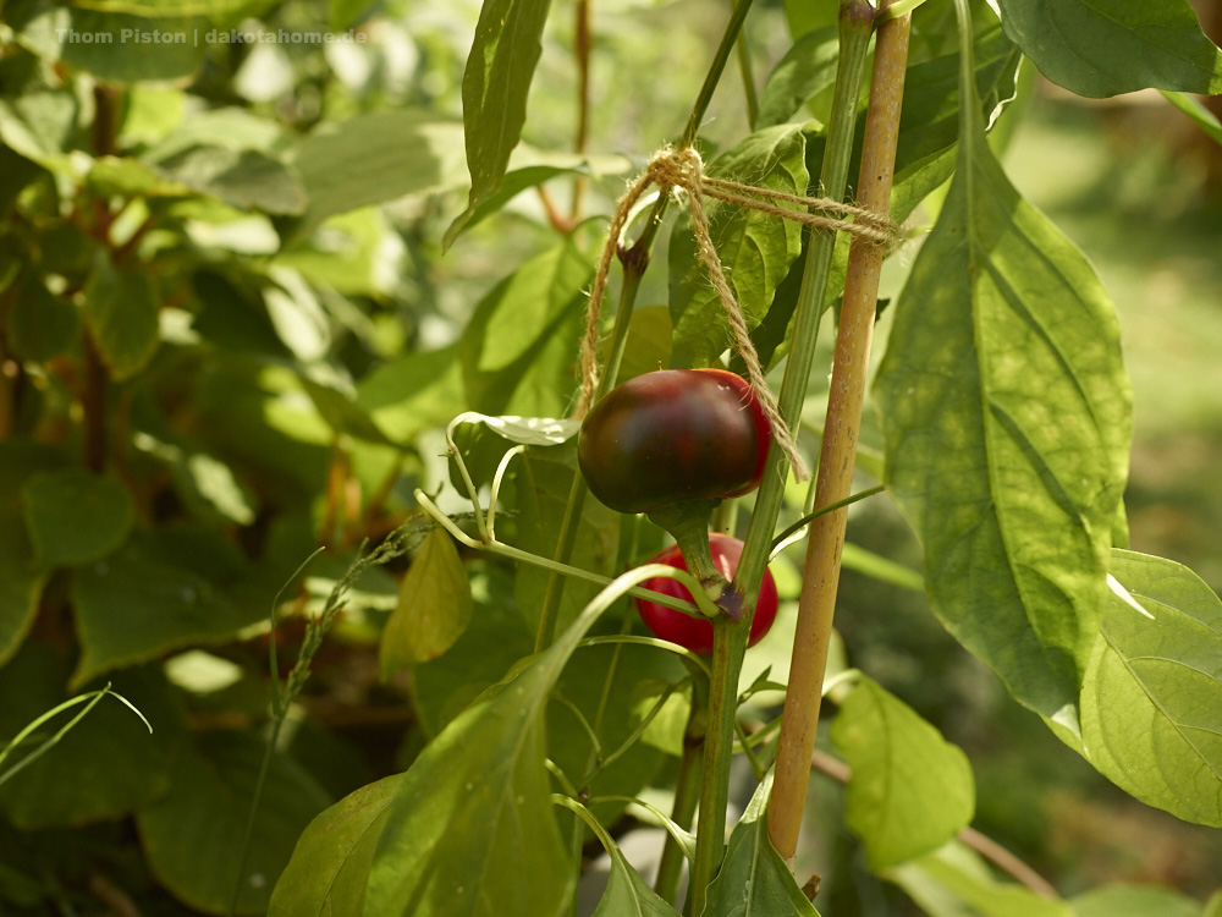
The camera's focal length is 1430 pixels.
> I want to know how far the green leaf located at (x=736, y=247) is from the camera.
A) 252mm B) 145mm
A
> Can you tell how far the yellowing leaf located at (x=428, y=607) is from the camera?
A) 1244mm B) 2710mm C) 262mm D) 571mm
C
